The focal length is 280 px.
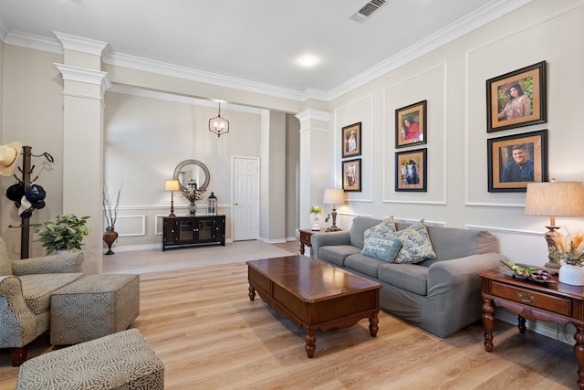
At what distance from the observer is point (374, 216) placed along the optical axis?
14.0 feet

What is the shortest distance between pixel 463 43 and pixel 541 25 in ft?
2.33

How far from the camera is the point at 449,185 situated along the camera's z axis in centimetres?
323

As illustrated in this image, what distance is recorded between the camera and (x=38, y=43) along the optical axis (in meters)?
3.48

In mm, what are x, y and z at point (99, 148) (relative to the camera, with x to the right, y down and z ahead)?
(-2445, -590, 3596)

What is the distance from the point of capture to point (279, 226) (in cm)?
730

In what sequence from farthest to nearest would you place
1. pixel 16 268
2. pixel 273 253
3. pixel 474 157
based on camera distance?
pixel 273 253, pixel 474 157, pixel 16 268

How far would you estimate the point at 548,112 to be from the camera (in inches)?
96.2

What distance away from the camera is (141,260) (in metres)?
5.09

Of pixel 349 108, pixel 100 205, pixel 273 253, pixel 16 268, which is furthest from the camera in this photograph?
pixel 273 253

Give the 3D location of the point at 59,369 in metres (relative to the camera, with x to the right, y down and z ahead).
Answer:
(-1.04, 0.78, 1.27)

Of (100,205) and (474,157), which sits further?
(100,205)

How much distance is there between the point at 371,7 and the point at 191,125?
4929mm

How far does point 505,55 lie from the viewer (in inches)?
108

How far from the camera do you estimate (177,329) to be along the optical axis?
8.25ft

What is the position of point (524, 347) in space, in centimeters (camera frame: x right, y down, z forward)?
(182, 120, 223)

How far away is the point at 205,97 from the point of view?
4.47 m

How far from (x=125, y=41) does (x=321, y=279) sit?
367cm

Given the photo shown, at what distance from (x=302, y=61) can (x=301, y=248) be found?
292 cm

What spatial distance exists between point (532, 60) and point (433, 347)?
265 cm

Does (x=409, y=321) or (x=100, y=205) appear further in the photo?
(x=100, y=205)

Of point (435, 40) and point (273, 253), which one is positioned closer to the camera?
point (435, 40)

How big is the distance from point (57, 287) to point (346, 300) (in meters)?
2.27
